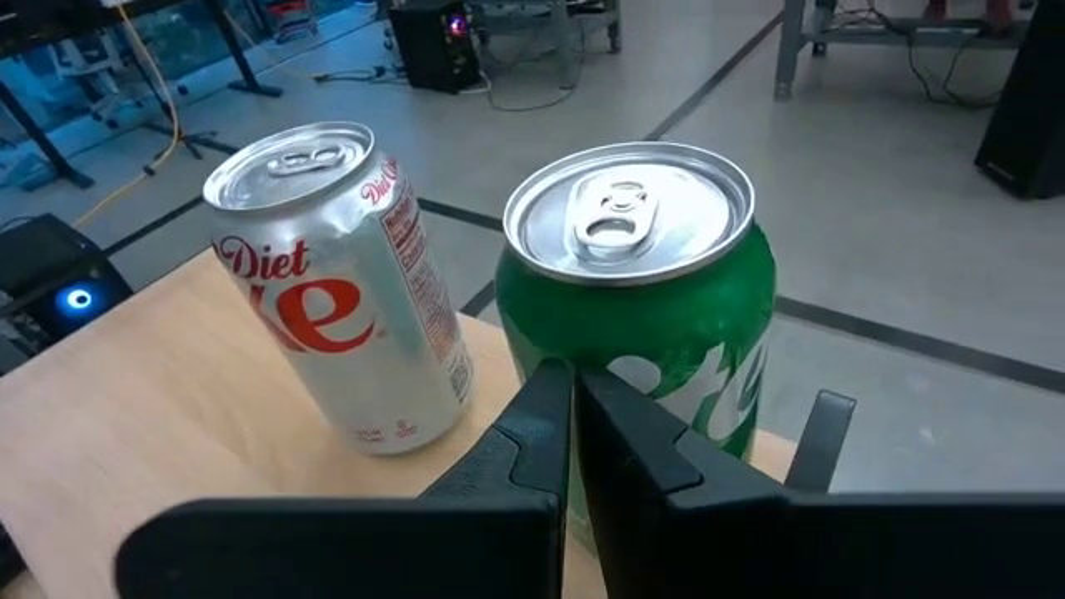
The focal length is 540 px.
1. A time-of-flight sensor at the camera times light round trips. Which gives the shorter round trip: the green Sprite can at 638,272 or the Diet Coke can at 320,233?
the green Sprite can
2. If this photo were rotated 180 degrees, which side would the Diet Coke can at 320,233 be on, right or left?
right
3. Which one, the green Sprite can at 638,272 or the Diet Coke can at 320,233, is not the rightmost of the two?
the Diet Coke can
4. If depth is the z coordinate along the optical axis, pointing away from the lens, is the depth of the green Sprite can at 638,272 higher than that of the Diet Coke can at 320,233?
no
